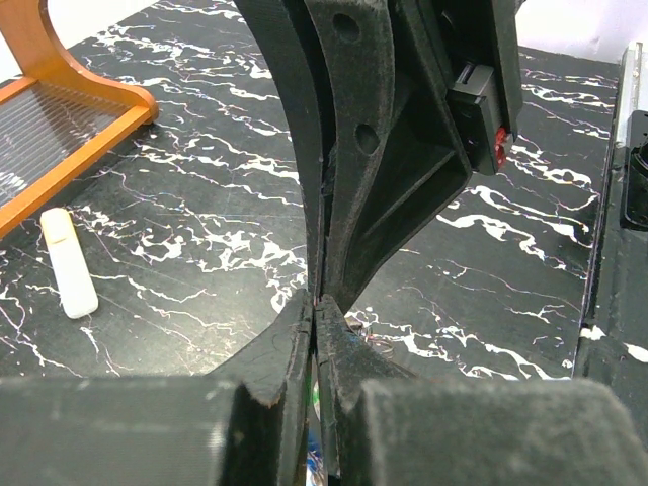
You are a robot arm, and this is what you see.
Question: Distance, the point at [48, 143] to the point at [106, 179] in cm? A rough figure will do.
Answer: 9

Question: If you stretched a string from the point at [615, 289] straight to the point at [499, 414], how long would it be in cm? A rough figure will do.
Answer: 39

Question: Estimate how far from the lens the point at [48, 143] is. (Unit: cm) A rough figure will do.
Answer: 46

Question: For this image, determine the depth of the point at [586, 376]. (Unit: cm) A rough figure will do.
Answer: 30

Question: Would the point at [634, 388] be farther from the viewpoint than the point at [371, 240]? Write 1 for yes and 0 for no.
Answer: 1

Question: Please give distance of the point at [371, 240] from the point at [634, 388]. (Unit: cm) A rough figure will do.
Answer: 25

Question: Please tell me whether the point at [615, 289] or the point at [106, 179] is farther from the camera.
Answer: point at [106, 179]

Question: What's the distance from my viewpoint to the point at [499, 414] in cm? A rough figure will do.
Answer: 3

